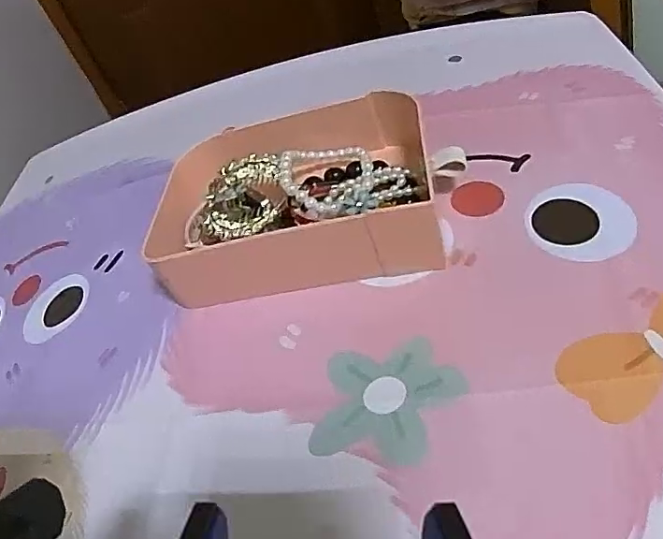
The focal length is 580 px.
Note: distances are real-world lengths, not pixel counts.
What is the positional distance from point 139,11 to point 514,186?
57.49 inches

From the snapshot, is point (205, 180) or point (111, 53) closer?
point (205, 180)

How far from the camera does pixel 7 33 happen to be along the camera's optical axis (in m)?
1.248

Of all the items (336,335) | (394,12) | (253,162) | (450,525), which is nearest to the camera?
(450,525)

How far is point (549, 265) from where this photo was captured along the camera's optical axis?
0.990 ft

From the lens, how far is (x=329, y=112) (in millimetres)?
396

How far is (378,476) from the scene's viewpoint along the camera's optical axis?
0.243 meters

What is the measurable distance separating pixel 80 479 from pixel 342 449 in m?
0.156

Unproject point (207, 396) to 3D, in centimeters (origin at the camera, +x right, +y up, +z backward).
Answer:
(-6.9, -6.9, -30.6)

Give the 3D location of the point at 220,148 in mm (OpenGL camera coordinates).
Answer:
(-82, 92, -417)

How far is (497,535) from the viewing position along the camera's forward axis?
208mm

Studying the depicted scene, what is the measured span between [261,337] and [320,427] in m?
0.074

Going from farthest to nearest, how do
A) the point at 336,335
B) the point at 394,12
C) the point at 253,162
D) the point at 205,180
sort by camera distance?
the point at 394,12 > the point at 205,180 > the point at 253,162 > the point at 336,335

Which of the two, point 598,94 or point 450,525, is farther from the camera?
point 598,94

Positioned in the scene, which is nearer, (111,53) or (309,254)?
(309,254)

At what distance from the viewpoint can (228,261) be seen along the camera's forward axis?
0.327m

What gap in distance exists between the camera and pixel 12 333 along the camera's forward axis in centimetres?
41.3

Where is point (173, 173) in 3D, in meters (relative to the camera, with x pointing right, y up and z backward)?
(-0.112, 0.071, -0.396)

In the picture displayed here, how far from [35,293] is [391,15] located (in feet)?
4.274

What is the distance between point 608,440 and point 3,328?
445 millimetres

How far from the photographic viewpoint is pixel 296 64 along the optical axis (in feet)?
1.863

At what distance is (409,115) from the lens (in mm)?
380

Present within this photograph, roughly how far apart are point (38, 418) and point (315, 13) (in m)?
1.422
